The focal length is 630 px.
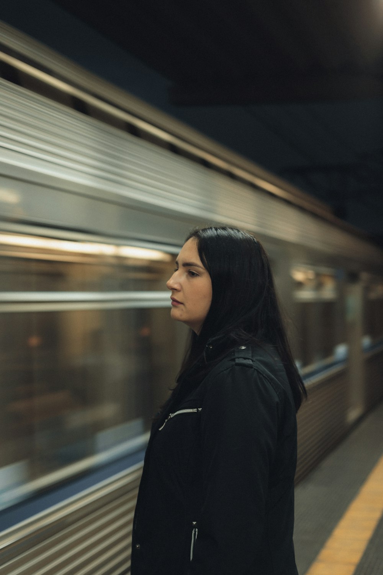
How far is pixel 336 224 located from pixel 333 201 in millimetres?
9841

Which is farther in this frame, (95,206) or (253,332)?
(95,206)

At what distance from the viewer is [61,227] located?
8.14 ft

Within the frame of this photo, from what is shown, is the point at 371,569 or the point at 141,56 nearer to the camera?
the point at 371,569

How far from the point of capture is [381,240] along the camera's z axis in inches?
400

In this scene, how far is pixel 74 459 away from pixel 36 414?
0.32m

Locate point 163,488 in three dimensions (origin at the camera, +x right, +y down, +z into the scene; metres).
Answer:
(-0.06, 0.46, 1.43)

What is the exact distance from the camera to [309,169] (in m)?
16.6

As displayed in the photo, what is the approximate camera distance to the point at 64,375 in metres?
2.50

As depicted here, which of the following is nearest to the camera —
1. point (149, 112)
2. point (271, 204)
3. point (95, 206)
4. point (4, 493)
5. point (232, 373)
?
point (232, 373)

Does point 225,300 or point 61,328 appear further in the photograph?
point 61,328

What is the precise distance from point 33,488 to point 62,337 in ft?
1.88

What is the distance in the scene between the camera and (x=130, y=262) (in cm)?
295

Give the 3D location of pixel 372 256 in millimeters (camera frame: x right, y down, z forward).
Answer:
(2656, -459, 9242)

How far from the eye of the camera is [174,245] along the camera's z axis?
3359 mm

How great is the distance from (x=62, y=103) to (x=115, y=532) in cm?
185

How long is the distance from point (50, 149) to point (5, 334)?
0.73m

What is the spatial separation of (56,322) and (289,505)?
1299 mm

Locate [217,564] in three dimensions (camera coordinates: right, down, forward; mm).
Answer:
(53, 557, 1268)

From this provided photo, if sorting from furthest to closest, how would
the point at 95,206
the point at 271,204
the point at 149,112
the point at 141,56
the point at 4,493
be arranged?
the point at 141,56 > the point at 271,204 > the point at 149,112 > the point at 95,206 > the point at 4,493

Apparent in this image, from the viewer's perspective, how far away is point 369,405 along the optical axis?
920 cm

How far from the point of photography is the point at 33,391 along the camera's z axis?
2.32 m

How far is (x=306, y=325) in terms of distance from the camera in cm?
594
